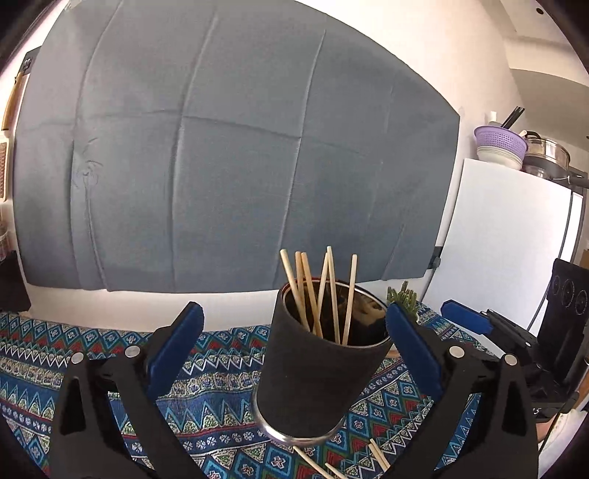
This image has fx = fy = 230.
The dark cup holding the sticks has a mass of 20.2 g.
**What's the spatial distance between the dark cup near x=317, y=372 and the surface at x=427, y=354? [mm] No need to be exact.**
approx. 96 mm

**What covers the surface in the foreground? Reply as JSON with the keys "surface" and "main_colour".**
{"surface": "patterned cloth", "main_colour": "blue"}

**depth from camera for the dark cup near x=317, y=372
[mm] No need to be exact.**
approx. 142 mm

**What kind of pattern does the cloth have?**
The cloth has bands of geometric shapes such as triangles and zigzags.

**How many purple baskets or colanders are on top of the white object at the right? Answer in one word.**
One

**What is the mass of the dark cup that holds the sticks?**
The dark cup has a mass of 20.2 g.

